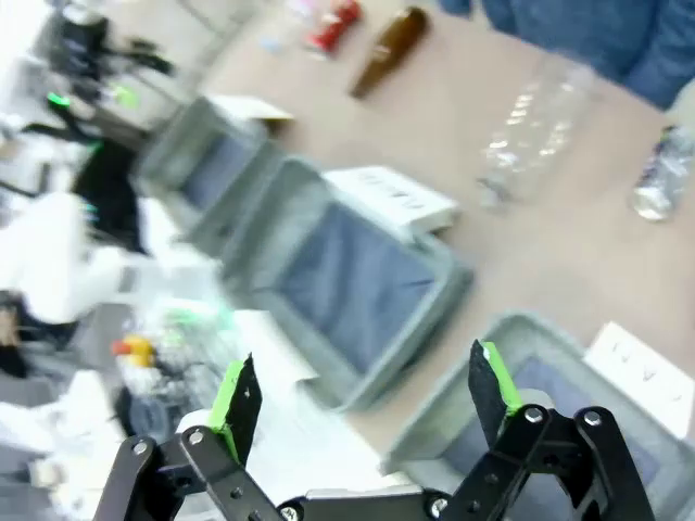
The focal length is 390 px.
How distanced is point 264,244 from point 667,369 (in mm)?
538

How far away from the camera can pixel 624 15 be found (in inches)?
13.24

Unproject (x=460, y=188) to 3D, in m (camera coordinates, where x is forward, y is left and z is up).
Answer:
(0.493, -0.147, 0.104)

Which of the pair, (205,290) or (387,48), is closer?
(387,48)

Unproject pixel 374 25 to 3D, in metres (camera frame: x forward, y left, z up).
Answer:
(0.640, -0.050, 0.451)

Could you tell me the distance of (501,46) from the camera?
511mm

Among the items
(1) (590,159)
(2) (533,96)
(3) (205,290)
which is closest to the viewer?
(1) (590,159)

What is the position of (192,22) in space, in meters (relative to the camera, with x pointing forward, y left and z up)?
(2.213, 1.064, 1.695)

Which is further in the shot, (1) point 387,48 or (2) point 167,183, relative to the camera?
(2) point 167,183

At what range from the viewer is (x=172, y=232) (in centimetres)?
58.5

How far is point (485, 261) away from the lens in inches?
18.00

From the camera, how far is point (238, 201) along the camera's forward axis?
1.917ft

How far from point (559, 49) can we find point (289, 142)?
0.472 metres

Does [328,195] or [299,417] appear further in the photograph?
[299,417]

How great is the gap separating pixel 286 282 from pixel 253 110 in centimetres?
30.9

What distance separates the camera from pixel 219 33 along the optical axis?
239.2 cm

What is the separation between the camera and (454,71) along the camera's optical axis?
538mm

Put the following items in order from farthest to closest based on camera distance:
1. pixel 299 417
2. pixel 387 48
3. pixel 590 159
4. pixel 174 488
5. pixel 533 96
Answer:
1. pixel 299 417
2. pixel 387 48
3. pixel 533 96
4. pixel 590 159
5. pixel 174 488

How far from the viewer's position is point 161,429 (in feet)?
2.637

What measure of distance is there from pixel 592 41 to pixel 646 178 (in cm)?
22.8

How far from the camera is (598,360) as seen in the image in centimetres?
28.3

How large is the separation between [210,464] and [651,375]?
372mm

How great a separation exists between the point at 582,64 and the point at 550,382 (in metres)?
0.437
